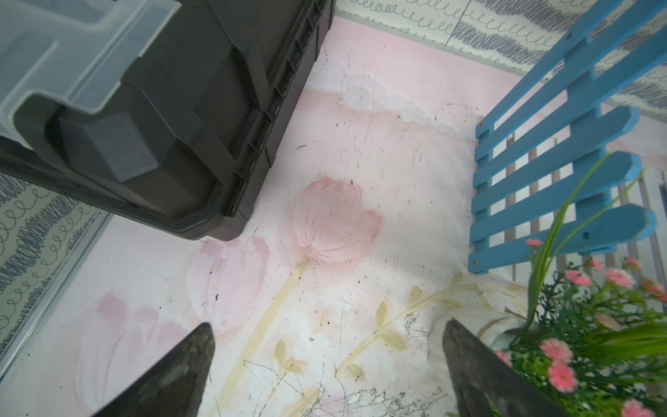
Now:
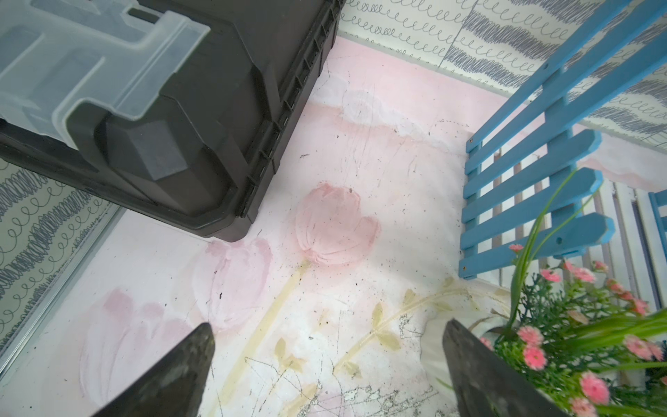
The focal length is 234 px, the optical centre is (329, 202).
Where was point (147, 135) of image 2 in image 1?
[109, 130]
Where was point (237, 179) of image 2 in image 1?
[222, 176]
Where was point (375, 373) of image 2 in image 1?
[380, 375]
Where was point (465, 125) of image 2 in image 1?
[475, 108]
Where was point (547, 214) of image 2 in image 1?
[571, 205]
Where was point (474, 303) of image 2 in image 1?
[485, 299]
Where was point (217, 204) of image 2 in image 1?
[201, 204]
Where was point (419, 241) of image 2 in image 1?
[426, 234]
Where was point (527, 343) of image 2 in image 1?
[553, 360]
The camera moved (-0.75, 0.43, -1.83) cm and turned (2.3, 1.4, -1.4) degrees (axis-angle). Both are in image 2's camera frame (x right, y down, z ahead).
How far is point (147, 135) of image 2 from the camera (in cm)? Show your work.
Same point in image 1: (109, 130)
Lens distortion: small
Without the rotation = (109, 130) rotated by (-2.3, -1.4, 1.4) degrees = (102, 133)
Shift in x = 102 − 147 = -45 px
Pixels from centre = 102 − 329 = -227 px
Depth = (focal length × move right − pixels from centre × move ahead) / shift = (234 × (-0.75) − (-227) × (-1.83)) / (-45) = (-175.5 − 415.41) / (-45) = -590.91 / (-45) = 13.1 cm
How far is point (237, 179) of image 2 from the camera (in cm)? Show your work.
Same point in image 1: (222, 176)
Lens distortion: small
Without the rotation = (222, 176) rotated by (-2.3, -1.4, 1.4) degrees = (216, 183)
Shift in x = 216 − 237 = -21 px
Pixels from centre = 216 − 329 = -113 px
Depth = (focal length × move right − pixels from centre × move ahead) / shift = (234 × (-0.75) − (-113) × (-1.83)) / (-21) = (-175.5 − 206.79) / (-21) = -382.29 / (-21) = 18.2 cm
